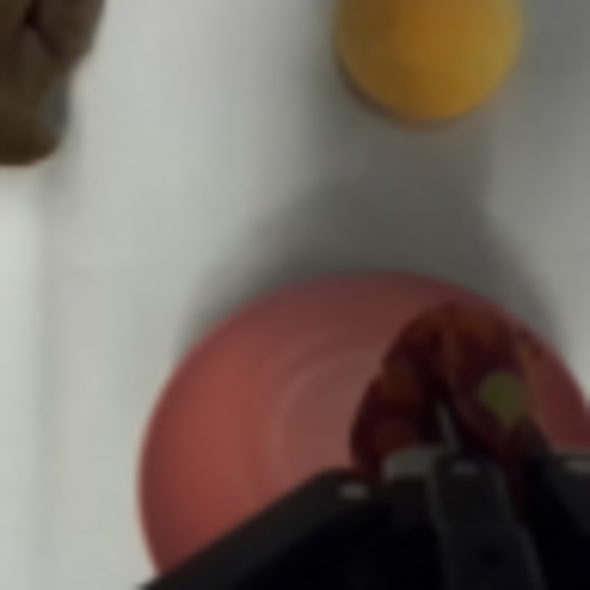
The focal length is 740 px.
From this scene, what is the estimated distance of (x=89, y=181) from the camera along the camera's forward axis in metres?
0.323

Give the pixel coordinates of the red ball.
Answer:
[464, 377]

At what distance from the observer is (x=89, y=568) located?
1.167ft

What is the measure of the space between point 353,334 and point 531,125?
11.4 centimetres

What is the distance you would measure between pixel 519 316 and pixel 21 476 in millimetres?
237

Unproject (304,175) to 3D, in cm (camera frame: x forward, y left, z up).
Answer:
(31.5, -0.4, 5.0)

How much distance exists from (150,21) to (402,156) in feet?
0.379

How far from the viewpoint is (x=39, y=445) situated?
1.137ft

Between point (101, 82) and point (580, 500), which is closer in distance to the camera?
point (580, 500)

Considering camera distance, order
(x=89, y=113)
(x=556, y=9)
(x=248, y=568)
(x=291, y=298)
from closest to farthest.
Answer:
1. (x=248, y=568)
2. (x=291, y=298)
3. (x=556, y=9)
4. (x=89, y=113)

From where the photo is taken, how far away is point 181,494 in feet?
0.988

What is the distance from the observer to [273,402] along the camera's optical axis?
0.326 metres

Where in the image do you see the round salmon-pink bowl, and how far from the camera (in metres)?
(261, 433), 0.329 metres

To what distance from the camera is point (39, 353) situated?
0.338m

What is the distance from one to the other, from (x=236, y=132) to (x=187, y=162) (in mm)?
24

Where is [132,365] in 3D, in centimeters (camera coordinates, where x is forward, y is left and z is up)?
(33.6, 7.2, -3.2)

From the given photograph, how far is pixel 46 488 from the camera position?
0.350 meters

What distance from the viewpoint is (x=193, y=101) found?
31.4 centimetres

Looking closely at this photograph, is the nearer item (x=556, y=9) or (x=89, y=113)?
(x=556, y=9)
